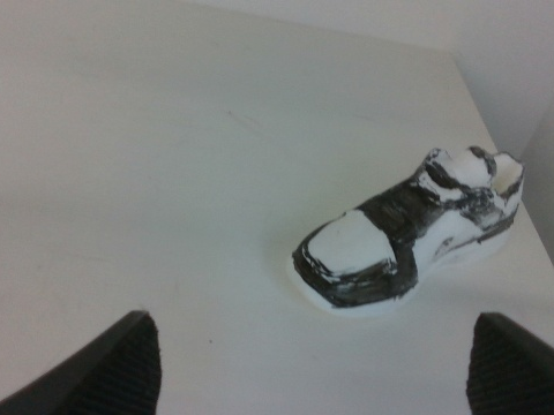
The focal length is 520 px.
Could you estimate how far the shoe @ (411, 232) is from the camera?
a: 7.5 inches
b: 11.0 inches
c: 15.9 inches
b
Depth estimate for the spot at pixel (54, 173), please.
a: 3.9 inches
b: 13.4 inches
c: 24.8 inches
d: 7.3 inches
b
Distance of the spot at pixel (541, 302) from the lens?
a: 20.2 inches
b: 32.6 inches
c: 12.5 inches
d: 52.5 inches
c
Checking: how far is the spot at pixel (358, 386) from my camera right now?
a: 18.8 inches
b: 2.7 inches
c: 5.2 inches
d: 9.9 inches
d
